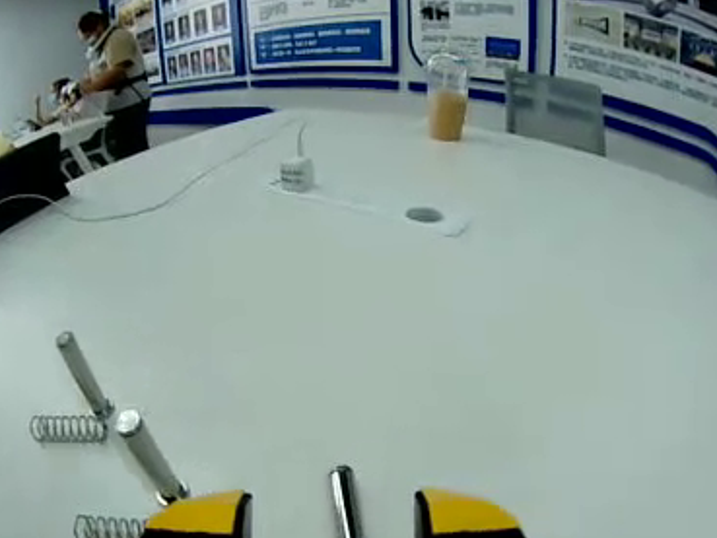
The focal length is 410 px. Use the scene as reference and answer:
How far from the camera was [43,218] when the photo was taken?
498mm

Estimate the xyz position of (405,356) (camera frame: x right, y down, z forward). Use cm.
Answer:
(2.9, 5.4, 24.8)

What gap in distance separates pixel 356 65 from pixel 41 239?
2.208 m

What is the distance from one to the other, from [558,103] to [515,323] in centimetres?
153.1

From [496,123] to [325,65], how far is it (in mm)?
1123

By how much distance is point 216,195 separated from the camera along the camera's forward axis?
50.8cm

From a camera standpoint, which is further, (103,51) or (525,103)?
(103,51)

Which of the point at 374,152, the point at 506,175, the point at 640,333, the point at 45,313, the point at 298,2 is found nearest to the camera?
the point at 640,333

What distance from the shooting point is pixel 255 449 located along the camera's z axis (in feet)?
0.608

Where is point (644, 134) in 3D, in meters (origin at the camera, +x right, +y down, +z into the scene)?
(1.360, -0.663, 1.527)

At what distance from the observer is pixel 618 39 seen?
1384 millimetres

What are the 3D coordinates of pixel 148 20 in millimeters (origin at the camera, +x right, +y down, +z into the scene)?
(-1931, -2426, 2995)

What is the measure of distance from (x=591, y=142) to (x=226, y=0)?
8.653ft

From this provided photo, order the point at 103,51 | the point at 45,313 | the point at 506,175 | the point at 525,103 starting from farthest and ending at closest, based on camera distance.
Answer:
the point at 103,51, the point at 525,103, the point at 506,175, the point at 45,313

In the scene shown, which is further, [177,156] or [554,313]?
[177,156]

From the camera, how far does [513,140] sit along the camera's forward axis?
82.9 centimetres

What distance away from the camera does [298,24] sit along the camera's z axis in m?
2.295

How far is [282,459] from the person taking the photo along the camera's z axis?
0.594 ft

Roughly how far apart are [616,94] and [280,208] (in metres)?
1.855

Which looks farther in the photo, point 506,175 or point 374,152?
point 374,152

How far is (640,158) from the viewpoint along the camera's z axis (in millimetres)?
1591

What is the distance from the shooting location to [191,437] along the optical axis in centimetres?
18.9

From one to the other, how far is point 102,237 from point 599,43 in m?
2.042
